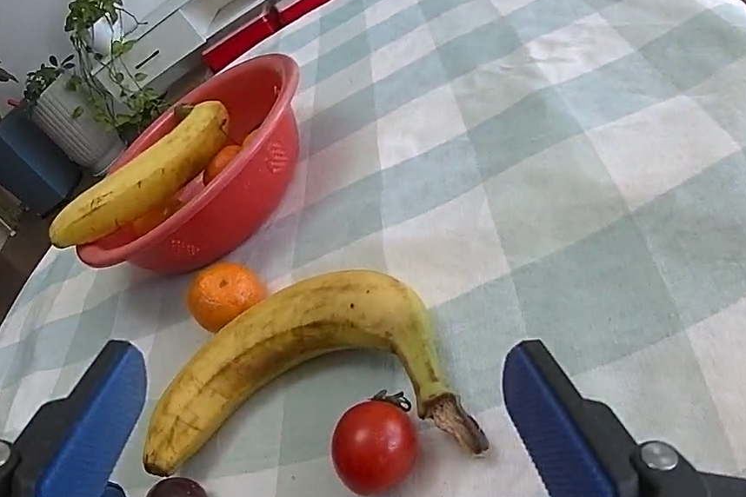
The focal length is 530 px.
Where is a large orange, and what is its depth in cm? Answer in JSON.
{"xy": [224, 289], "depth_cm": 25.2}
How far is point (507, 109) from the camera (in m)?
0.262
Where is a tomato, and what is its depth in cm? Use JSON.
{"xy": [374, 438], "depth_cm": 14.8}
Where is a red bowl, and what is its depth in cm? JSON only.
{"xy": [224, 210], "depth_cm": 28.7}
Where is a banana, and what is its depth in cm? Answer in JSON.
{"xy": [147, 179], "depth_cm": 32.2}
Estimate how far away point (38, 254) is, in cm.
224.1
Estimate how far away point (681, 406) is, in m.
0.119
